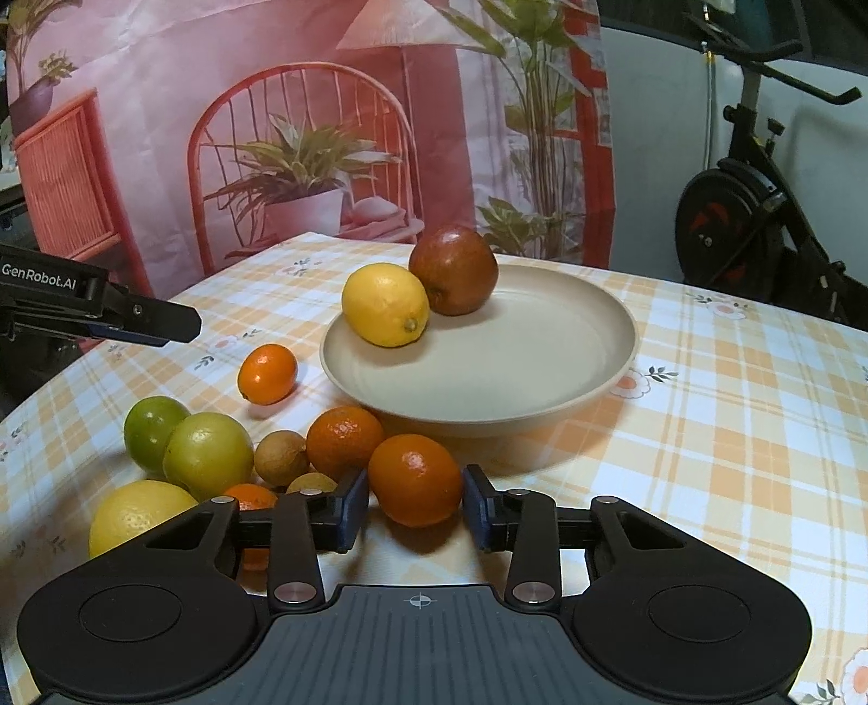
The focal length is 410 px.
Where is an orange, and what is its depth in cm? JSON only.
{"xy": [415, 480], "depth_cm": 12.5}
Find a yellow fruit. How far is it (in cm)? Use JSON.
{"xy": [139, 513], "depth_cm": 11.3}
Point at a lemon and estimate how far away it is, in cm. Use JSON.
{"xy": [387, 304], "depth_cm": 24.4}
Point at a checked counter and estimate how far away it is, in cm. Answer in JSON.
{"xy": [733, 461], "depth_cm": 15.0}
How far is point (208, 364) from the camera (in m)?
0.308
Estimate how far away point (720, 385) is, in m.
0.196
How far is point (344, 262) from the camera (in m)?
0.462
